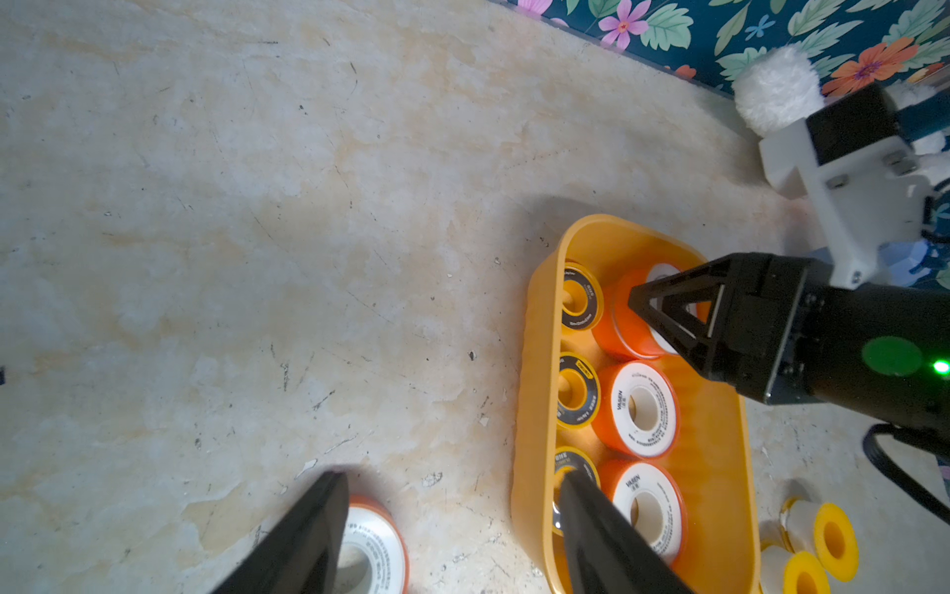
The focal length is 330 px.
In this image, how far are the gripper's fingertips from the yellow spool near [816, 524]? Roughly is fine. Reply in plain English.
I'd put it at 40 cm.
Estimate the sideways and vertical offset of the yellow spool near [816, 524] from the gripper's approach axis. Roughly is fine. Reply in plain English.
To line the gripper up with the yellow spool near [816, 524] in its own frame, it should move 32 cm to the right and 21 cm down.
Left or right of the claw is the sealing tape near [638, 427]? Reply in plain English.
I'm going with right.
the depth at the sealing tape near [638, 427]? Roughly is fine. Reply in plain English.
26 cm from the camera.
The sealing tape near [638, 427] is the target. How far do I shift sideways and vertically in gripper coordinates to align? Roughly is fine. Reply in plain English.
Move 14 cm to the right and 11 cm down.
